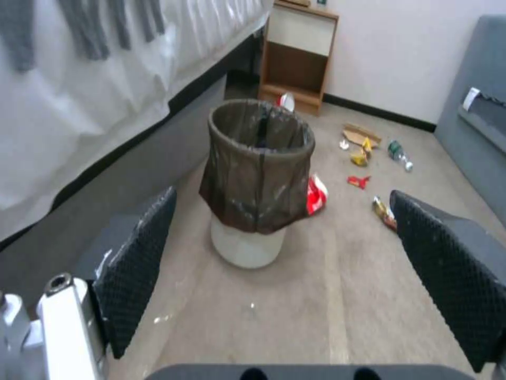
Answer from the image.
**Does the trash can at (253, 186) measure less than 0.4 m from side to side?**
Yep.

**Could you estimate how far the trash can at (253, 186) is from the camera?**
0.526 m.

